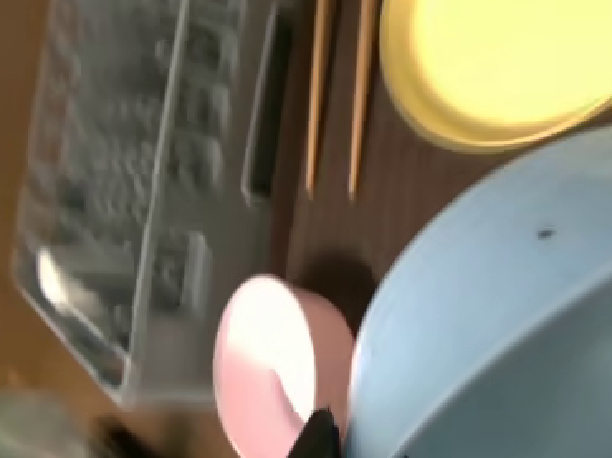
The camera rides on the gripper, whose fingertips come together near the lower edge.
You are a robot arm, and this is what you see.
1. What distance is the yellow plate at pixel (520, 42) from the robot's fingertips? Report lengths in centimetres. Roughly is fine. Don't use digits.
Twenty-four centimetres.
